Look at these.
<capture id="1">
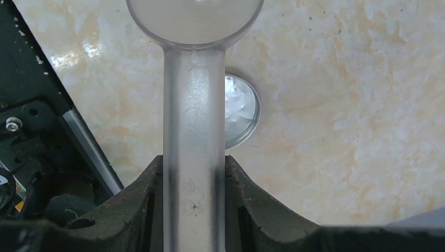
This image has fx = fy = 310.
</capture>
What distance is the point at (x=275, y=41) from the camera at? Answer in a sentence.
By my estimate, the point at (x=275, y=41) is 27.7 centimetres from the camera.
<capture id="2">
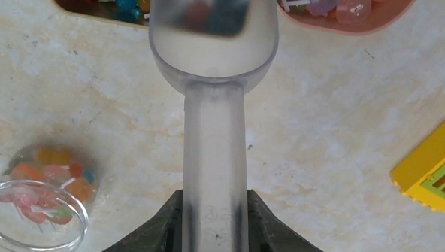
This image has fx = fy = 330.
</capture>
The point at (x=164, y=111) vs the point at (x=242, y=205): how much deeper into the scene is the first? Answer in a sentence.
Behind the point at (x=242, y=205), at a greater camera distance, sits the point at (x=164, y=111), by 16.1 centimetres.
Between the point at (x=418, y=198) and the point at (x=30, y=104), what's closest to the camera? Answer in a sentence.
Looking at the point at (x=418, y=198) and the point at (x=30, y=104), the camera sits closer to the point at (x=30, y=104).
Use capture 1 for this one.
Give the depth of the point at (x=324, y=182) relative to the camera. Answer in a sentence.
The range from the camera to the point at (x=324, y=182) is 38.9 centimetres.
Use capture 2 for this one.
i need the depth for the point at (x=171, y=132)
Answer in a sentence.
Along the camera's viewing axis, the point at (x=171, y=132) is 29.2 centimetres out.
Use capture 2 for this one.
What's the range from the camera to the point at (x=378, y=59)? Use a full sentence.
The distance between the camera and the point at (x=378, y=59) comes out to 27.1 centimetres.
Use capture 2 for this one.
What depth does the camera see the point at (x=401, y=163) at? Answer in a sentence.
The camera sees the point at (x=401, y=163) at a depth of 33.0 centimetres.
